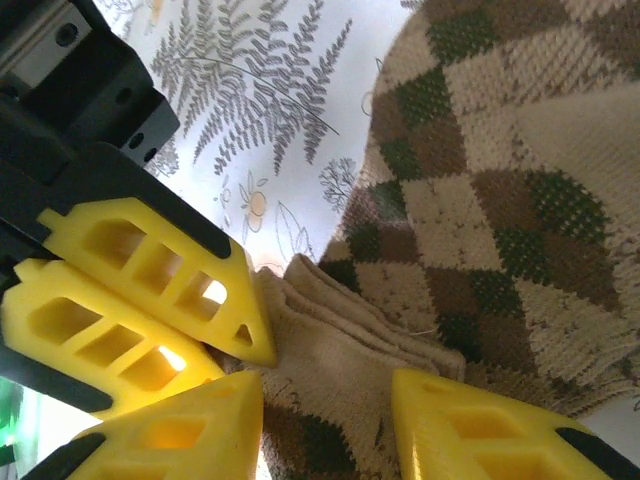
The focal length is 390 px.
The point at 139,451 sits 59mm from the camera.
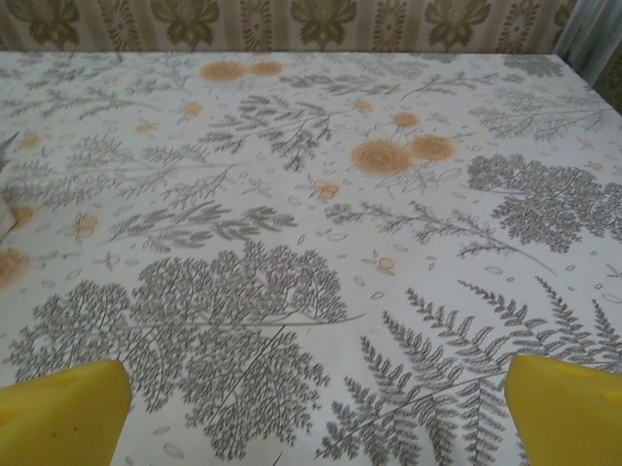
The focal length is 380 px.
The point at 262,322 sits 183mm from the camera.
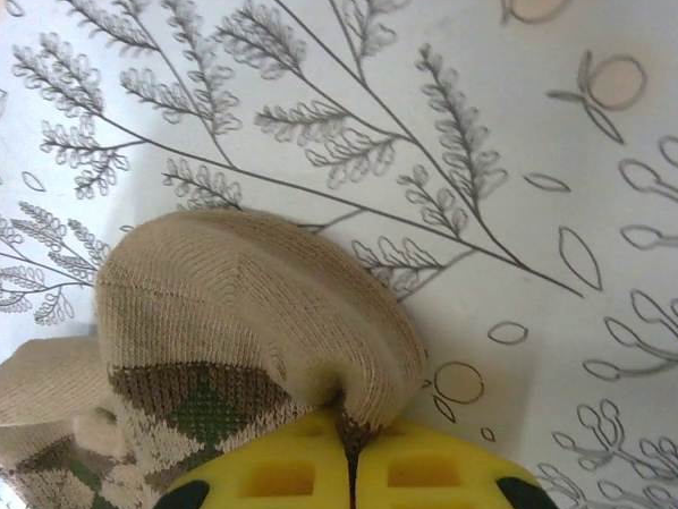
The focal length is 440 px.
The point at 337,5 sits 71mm from the camera.
